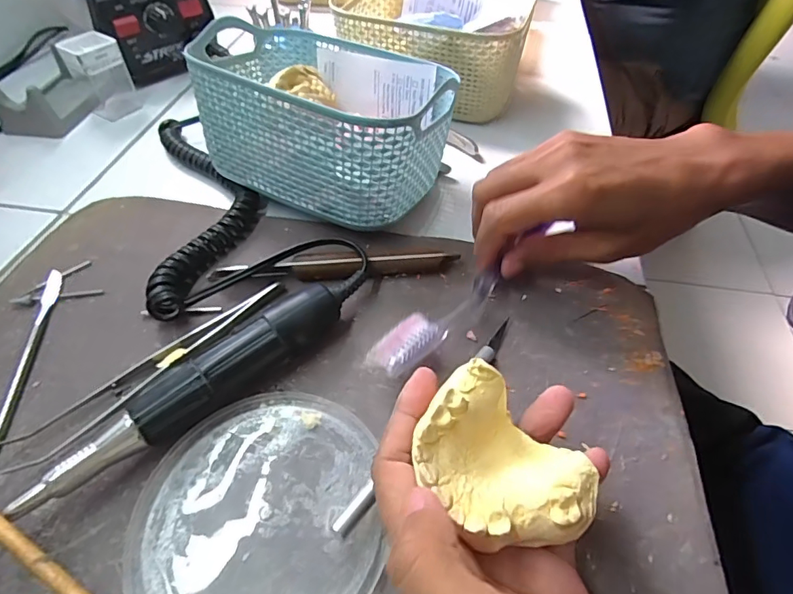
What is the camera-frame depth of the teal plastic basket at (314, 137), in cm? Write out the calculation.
Edge pixels: (184, 54), (450, 124)
Physical size across the view ≈ 19.2 cm
Apparent size = sqrt((450 - 184)^2 + (124 - 54)^2) = 275 px
Focal length ≈ 490 px
Depth = focal length * physical size / apparent size = 490 * 19.2 / 275 = 34.2 cm
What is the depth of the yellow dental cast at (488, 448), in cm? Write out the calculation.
Edge pixels: (430, 401), (577, 540)
Physical size across the view ≈ 7.6 cm
Apparent size = sqrt((577 - 430)^2 + (540 - 401)^2) = 202 px
Depth = focal length * physical size / apparent size = 490 * 7.6 / 202 = 18.4 cm
